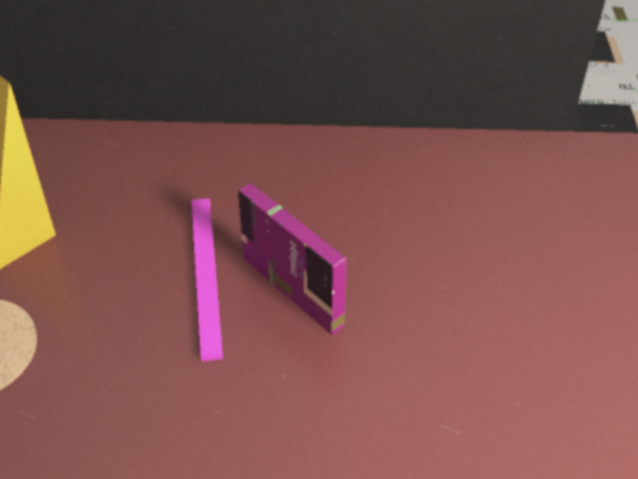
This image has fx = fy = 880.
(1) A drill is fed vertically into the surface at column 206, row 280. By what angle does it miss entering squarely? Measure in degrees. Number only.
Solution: 0
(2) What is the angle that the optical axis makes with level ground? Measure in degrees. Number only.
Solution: 46
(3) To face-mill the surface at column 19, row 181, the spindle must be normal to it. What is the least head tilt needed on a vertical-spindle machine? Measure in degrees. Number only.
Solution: 90
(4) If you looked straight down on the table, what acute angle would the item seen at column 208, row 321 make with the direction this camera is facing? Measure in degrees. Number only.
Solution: 8
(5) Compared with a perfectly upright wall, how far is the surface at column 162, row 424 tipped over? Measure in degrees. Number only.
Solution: 90
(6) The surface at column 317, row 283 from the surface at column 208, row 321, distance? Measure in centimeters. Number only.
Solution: 10
